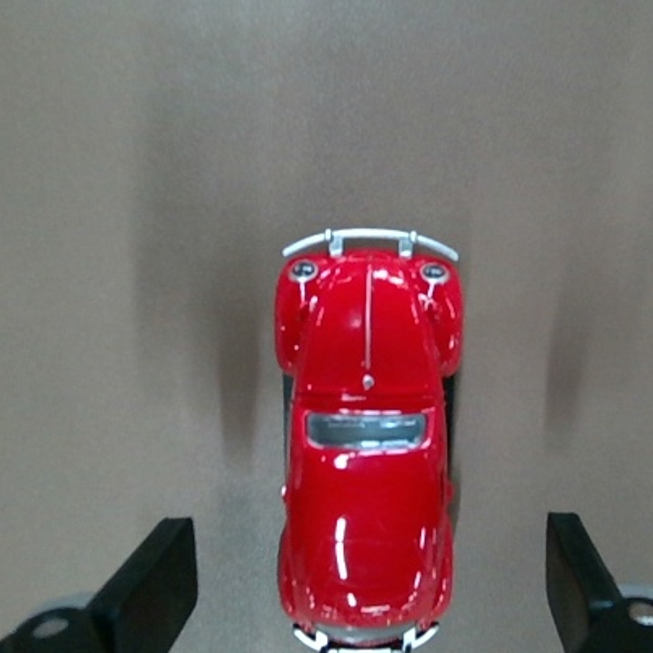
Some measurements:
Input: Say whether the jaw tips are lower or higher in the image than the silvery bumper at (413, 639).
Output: Higher.
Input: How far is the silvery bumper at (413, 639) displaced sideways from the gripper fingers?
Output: Right: 1.0 centimeters.
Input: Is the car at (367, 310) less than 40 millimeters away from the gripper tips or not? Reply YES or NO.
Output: NO.
